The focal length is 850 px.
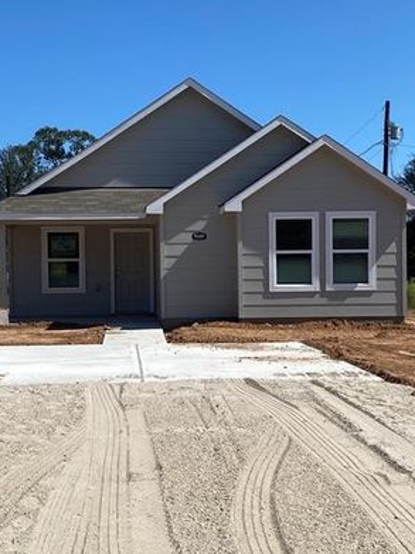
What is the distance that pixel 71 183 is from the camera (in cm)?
2171

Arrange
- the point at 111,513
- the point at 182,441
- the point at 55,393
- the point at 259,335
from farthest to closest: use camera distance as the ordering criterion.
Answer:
1. the point at 259,335
2. the point at 55,393
3. the point at 182,441
4. the point at 111,513

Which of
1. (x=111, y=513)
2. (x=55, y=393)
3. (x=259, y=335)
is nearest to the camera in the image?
(x=111, y=513)

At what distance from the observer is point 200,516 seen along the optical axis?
563cm

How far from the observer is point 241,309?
18400 millimetres

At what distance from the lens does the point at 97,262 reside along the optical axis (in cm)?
2118

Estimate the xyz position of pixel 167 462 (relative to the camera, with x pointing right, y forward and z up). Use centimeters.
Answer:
(-33, 705, -155)

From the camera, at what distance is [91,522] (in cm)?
554

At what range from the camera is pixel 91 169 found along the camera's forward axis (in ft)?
71.1

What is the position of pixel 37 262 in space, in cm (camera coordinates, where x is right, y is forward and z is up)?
(-419, 2091, 35)

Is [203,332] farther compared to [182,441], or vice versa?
[203,332]

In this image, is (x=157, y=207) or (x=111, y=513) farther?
(x=157, y=207)

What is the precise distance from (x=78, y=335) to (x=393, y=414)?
31.3 ft

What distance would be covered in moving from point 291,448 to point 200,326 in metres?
10.7

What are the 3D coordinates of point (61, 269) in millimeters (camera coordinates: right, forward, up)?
(-3615, 21036, 174)

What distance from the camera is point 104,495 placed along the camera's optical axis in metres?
6.14

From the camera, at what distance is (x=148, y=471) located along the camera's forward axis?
6.78 m

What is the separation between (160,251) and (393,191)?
17.1ft

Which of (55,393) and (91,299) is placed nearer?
(55,393)

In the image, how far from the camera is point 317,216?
18335 millimetres

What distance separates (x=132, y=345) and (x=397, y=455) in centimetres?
895

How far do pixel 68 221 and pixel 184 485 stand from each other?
554 inches

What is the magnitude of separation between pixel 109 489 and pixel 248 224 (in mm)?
12307
